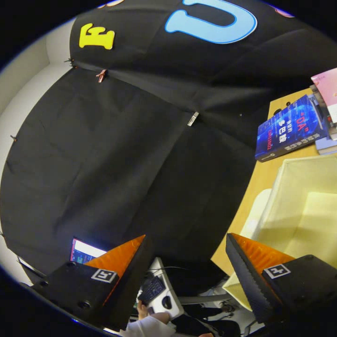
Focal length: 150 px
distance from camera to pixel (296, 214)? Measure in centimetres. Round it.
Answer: 22 centimetres
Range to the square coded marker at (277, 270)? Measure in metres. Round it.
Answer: 0.05 metres
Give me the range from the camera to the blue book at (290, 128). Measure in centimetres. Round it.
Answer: 34 centimetres
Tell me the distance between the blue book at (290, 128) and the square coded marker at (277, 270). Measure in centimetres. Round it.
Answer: 47 centimetres
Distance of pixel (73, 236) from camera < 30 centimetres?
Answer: no
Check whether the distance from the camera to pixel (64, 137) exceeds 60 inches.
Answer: no
